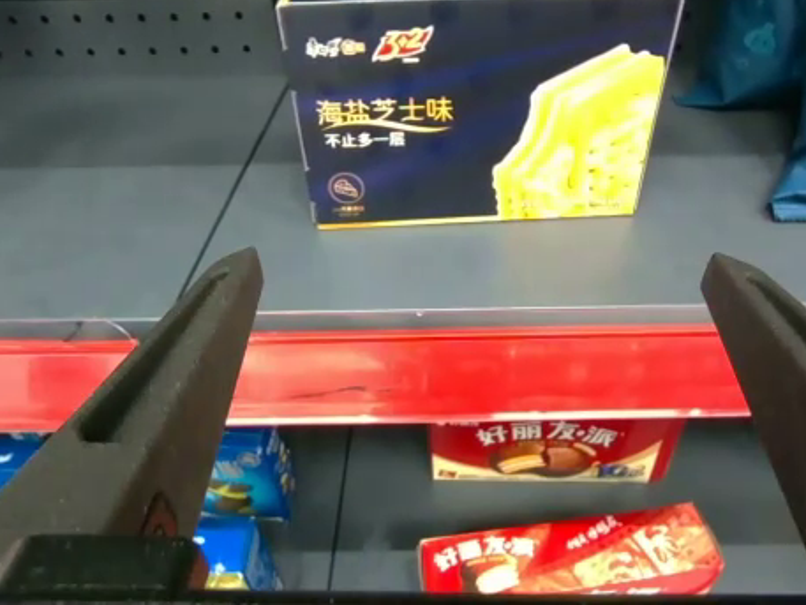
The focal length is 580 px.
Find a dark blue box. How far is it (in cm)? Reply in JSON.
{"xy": [484, 103], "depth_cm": 27.5}
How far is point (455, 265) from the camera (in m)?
0.269
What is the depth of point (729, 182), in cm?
32.6
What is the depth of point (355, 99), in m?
0.265
